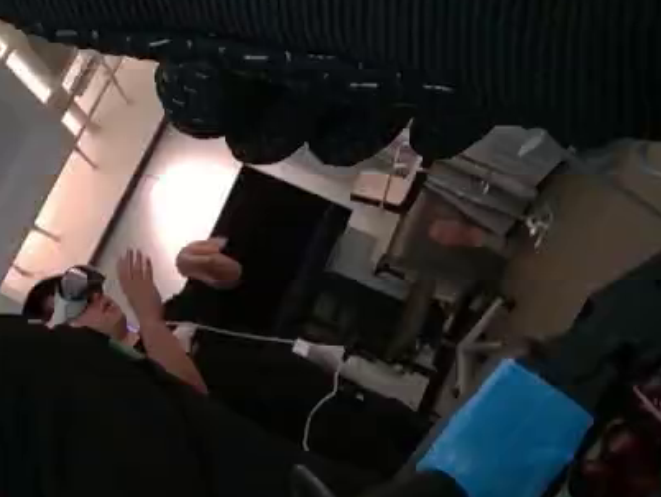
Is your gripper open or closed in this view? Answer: Can't tell from this view
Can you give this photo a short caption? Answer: Person wearing a headset in a cluttered room
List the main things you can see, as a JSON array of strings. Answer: ["person wearing a headset", "white cable", "bright blue rectangular object", "dark ribbed material", "floor"]
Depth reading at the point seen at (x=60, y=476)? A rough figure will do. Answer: 57cm.
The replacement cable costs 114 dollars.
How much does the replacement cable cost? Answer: 114 dollars
